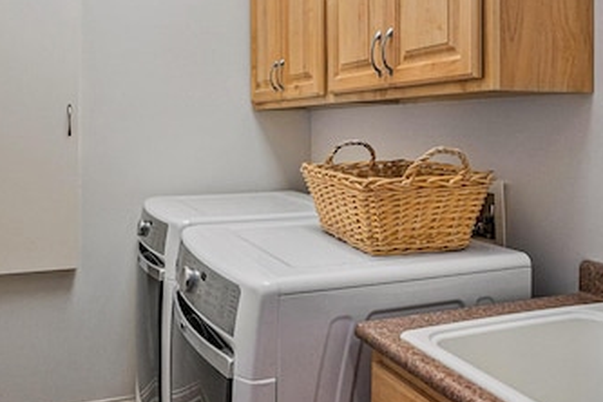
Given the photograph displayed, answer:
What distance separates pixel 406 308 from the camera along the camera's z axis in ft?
4.19

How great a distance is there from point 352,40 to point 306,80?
365 mm

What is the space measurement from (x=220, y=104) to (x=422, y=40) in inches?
53.6

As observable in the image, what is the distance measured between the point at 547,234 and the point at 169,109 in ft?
5.39

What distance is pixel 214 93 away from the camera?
2.57m

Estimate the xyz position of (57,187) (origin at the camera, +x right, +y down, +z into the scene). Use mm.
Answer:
(-1012, -58, 2263)

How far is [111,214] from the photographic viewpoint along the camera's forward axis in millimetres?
2425

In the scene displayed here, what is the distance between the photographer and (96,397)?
8.16 ft

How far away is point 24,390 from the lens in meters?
2.36

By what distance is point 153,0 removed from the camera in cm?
241

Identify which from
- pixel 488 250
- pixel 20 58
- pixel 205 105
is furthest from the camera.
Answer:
pixel 205 105

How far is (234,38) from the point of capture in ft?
8.48

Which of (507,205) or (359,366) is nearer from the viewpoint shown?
(359,366)

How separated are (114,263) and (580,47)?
1.95 metres

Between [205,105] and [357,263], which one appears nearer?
[357,263]

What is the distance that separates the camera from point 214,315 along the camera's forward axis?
1283 mm

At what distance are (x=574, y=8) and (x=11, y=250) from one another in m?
2.11

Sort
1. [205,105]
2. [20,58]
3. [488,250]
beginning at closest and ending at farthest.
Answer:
[488,250], [20,58], [205,105]

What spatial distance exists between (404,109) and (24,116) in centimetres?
150

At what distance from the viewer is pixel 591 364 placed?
1200 mm

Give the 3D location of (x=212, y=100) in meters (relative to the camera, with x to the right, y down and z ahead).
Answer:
(-0.42, -0.47, 2.57)

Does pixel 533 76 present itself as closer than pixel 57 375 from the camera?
Yes

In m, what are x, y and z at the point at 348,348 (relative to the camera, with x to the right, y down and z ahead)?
(0.09, 0.30, 1.23)
